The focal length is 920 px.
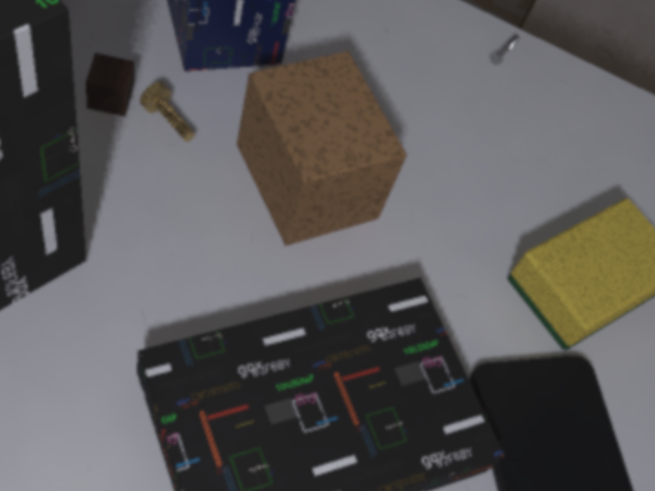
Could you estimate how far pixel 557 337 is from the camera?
53.9 cm

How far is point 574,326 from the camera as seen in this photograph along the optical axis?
52.2cm

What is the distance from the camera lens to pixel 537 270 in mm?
530

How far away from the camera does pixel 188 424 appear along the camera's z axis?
17.37 inches

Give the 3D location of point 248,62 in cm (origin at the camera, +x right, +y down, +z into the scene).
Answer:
(-5.2, -11.8, 60.3)

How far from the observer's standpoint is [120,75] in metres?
0.553

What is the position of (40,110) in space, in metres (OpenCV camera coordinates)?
(-0.120, -0.056, 0.384)

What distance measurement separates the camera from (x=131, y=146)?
55.7 cm

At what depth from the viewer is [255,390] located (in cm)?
45.8

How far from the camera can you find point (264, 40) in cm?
58.9

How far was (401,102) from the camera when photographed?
0.617m
